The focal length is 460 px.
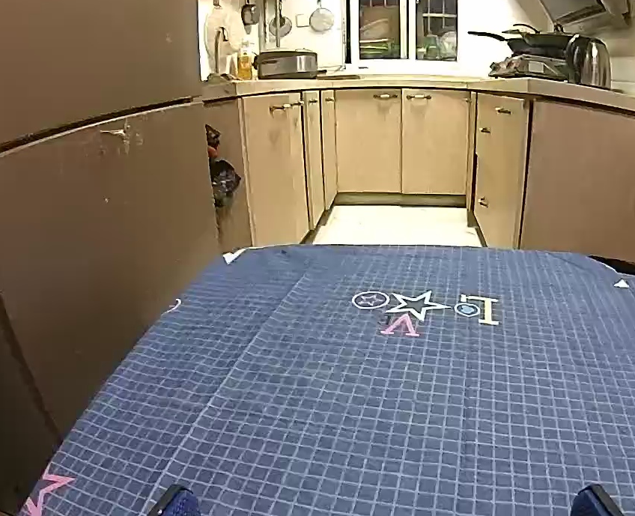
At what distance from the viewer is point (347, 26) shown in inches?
114.13

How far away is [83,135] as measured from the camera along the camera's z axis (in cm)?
56.7

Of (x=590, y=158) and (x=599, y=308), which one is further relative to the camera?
(x=590, y=158)

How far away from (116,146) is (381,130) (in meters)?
2.22

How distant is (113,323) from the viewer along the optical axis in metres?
0.66

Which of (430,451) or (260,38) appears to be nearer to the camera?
(430,451)

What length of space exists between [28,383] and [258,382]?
1.158 feet

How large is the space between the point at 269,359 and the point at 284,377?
1.27 inches

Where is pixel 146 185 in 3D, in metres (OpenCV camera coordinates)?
(-0.286, -0.130, 0.731)

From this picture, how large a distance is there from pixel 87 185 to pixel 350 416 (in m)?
0.49

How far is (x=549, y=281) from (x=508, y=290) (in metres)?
0.07

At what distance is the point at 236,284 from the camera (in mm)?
579

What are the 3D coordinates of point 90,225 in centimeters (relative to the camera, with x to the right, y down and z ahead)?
(-32.4, -5.9, 60.1)

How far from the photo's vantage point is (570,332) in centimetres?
41.5

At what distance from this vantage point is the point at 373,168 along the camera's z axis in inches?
109.70

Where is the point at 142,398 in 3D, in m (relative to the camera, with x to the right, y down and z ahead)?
(-0.158, 0.116, 0.373)

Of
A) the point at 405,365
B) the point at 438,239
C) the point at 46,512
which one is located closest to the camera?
the point at 46,512

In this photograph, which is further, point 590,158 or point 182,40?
point 590,158

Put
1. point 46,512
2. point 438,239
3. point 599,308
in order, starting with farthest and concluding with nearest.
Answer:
point 438,239
point 599,308
point 46,512

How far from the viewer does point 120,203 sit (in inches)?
26.19

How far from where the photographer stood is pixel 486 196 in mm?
1879

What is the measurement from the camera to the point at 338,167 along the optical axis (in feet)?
9.28

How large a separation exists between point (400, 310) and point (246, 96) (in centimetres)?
105.6
